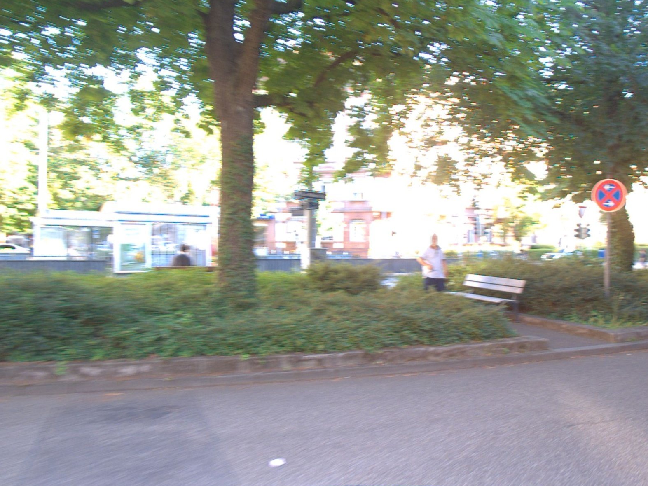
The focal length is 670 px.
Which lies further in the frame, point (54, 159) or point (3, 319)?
point (54, 159)

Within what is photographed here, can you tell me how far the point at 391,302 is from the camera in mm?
9941

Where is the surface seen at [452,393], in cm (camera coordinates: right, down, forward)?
(139, 155, 714)

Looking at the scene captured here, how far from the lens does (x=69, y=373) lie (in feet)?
24.8

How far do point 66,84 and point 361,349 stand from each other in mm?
9559

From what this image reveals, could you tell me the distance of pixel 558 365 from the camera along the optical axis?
348 inches

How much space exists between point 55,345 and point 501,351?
19.2 feet

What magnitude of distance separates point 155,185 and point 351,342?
39.8 meters

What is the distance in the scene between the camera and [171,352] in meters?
7.98

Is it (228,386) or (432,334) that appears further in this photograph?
(432,334)

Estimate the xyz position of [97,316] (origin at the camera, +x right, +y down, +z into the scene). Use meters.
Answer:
(-2.75, 0.85, 8.18)

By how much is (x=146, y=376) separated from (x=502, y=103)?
8137mm

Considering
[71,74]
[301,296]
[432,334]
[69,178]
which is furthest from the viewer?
[69,178]

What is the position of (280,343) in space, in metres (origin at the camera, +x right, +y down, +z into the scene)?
(-0.56, 1.24, 8.62)

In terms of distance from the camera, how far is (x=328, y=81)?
12565 mm

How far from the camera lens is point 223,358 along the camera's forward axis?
8005mm

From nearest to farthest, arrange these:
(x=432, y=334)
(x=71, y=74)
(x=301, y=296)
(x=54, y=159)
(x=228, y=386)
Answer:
(x=228, y=386) < (x=432, y=334) < (x=301, y=296) < (x=71, y=74) < (x=54, y=159)

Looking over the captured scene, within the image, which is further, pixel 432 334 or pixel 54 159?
pixel 54 159

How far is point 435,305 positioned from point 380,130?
654 cm

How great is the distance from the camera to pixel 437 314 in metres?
9.60

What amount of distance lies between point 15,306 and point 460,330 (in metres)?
5.80

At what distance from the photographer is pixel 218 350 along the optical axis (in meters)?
8.20

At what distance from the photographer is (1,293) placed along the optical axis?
7.98 metres
